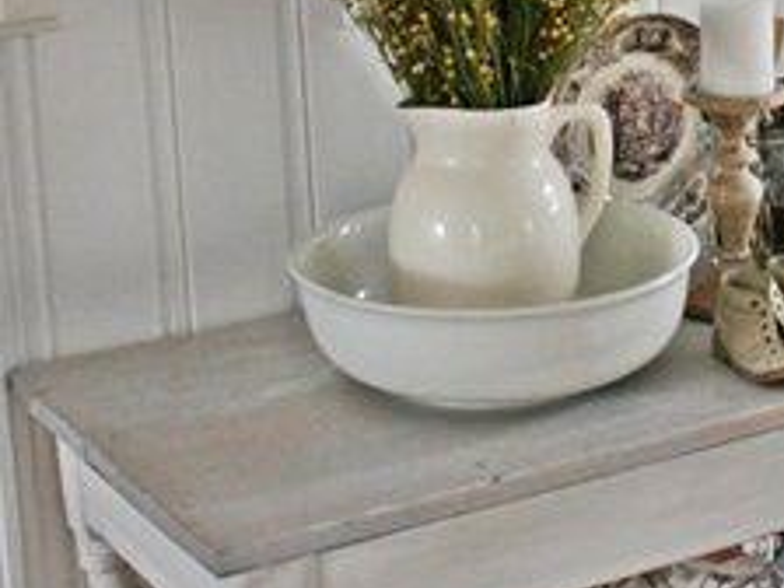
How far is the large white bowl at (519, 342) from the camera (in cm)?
197.7
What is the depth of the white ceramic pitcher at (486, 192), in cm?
203.5
